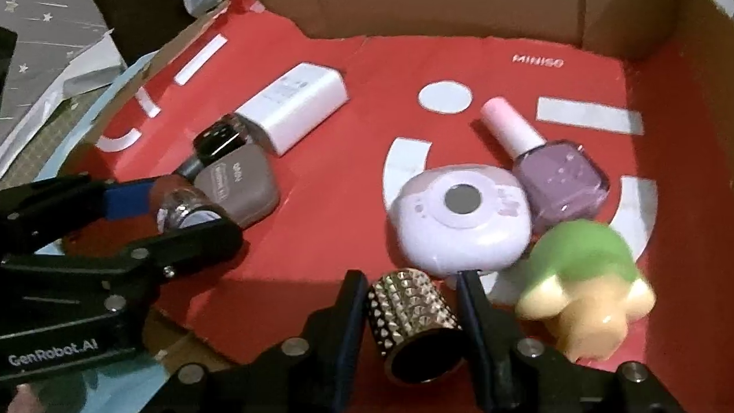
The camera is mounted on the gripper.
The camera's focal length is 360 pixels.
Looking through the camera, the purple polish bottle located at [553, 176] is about 13 cm away.
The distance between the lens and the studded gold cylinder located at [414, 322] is 9 cm.
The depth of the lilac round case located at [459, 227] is 12 cm.
